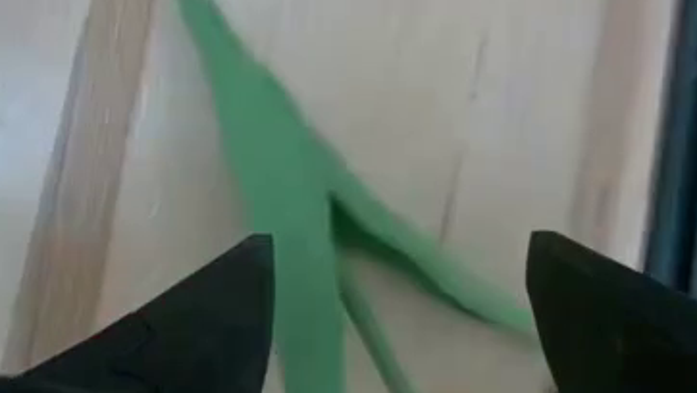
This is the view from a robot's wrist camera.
depth of the point at 341,230:
14.4 cm
lens-to-point at 54,153 distance:
13.3 cm
the point at 647,31 camera depth:
15.9 cm
depth at the point at 160,78:
13.7 cm
camera-to-point at 64,343 distance:
13.4 cm
